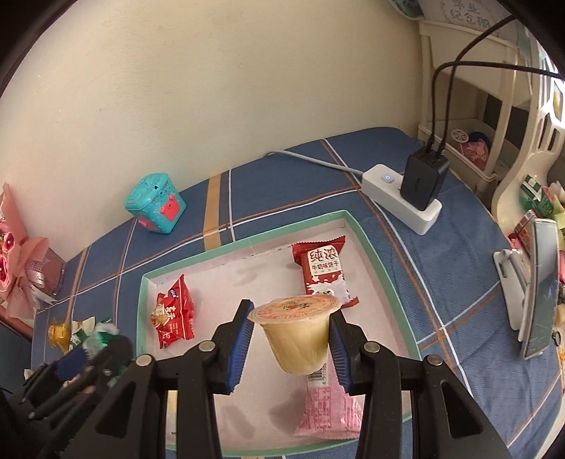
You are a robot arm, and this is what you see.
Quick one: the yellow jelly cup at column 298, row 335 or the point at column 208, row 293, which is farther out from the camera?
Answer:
point at column 208, row 293
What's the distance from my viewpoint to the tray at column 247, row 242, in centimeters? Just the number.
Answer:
26.2
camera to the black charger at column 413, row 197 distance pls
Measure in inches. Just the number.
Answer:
8.8
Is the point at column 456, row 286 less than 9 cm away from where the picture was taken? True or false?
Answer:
false
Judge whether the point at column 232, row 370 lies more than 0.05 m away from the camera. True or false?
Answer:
true
